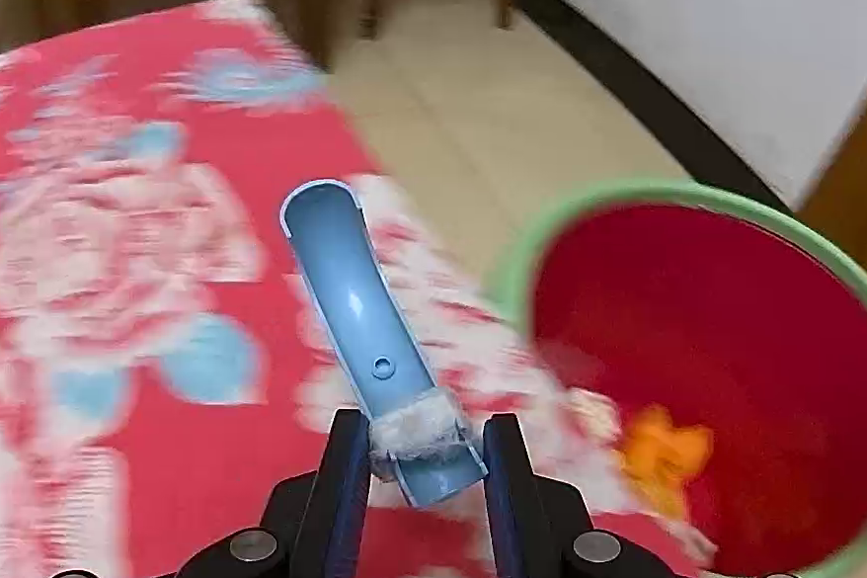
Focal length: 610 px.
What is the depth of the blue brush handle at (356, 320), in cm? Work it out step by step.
Real size: about 7.5 cm
Edges: (291, 194), (449, 498)
Size in pixels = sqrt((449 - 291)^2 + (498 - 194)^2) = 343 px
Distance from the camera = focal length * real size / size in pixels = 610 * 7.5 / 343 = 13.3 cm
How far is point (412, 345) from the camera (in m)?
0.136
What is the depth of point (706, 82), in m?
1.165
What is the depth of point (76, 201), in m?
0.232
